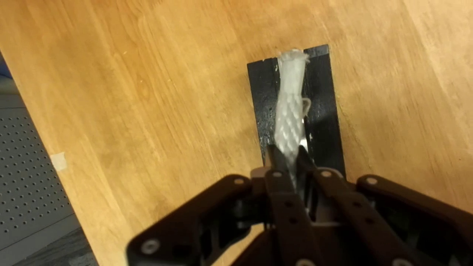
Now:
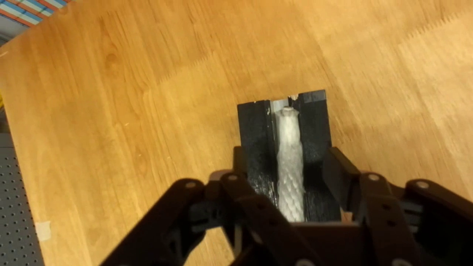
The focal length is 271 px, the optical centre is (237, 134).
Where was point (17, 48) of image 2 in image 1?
out of view
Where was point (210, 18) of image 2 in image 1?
out of view
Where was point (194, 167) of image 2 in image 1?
[194, 87]
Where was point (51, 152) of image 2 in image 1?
[54, 88]
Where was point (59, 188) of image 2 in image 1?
[68, 121]
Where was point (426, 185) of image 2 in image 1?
on the gripper
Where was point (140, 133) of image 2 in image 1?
[139, 60]
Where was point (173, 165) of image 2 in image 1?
[174, 87]
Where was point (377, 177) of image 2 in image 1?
on the gripper
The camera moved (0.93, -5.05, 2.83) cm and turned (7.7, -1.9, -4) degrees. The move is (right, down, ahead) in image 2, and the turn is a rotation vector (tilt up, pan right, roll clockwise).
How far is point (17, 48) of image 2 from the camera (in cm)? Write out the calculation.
In image 1: out of view, so can't triangulate
Depth by eye ≈ 35.9 cm
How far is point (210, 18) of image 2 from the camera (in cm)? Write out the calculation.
In image 1: out of view, so can't triangulate
Depth by eye ≈ 29.1 cm
